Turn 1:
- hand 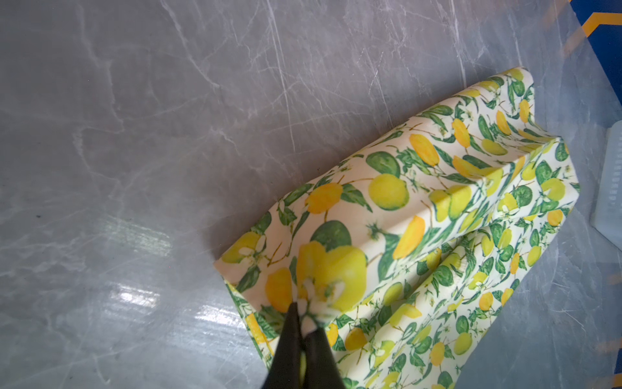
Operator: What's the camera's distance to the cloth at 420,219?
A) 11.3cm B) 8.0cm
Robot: A
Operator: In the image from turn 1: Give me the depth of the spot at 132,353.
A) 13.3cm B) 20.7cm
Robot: A
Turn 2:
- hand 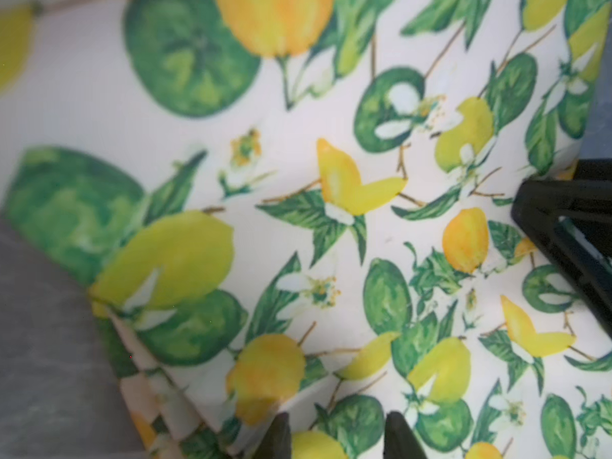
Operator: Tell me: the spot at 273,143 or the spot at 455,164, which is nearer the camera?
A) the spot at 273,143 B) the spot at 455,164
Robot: A
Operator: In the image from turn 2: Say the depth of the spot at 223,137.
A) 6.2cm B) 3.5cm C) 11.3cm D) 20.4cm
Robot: A
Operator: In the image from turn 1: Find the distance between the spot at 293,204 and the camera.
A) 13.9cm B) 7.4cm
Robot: A
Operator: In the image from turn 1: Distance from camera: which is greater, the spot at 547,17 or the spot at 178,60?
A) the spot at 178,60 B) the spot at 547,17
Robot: B
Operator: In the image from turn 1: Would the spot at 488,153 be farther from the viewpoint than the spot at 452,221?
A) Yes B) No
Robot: A
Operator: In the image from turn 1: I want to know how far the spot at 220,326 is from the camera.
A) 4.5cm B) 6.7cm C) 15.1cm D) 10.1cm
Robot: C
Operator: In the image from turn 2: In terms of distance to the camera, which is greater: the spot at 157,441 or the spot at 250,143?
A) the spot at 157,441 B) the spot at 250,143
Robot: A
